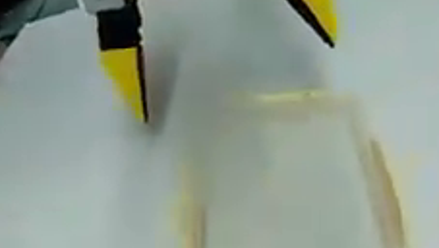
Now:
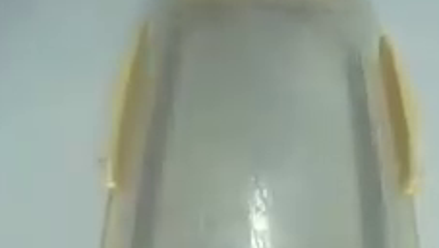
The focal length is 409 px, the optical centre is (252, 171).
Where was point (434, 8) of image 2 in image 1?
[397, 59]
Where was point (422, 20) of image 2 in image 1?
[389, 71]
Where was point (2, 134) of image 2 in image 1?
[41, 223]
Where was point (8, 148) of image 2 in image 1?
[49, 234]
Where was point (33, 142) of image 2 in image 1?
[71, 226]
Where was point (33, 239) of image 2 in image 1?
out of view
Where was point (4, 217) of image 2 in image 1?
out of view
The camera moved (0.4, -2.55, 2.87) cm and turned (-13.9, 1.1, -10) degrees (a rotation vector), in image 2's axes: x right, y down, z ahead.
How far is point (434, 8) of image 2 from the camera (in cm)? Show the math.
Same point in image 1: (397, 59)
Lens distortion: too large to triangulate
Depth by eye ≈ 24.7 cm
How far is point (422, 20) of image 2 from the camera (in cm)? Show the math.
Same point in image 1: (389, 71)
Lens distortion: too large to triangulate
Depth by eye ≈ 24.0 cm
